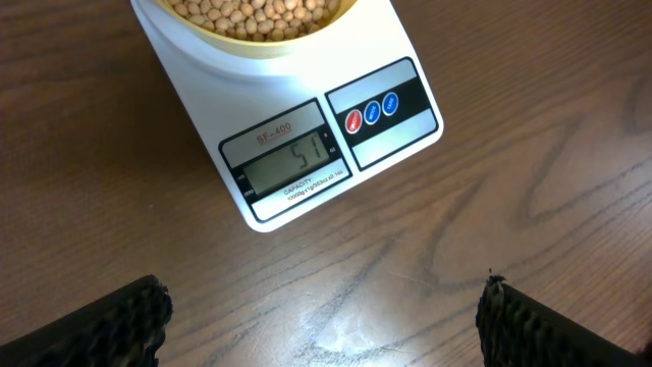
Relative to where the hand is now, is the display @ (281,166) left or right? left
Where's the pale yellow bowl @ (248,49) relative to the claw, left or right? left
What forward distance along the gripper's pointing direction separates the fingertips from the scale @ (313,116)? approx. 13cm
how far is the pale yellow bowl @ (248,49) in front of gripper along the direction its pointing approx. 11cm
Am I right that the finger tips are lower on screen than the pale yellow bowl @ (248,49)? yes
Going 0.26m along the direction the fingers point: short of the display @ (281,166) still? no
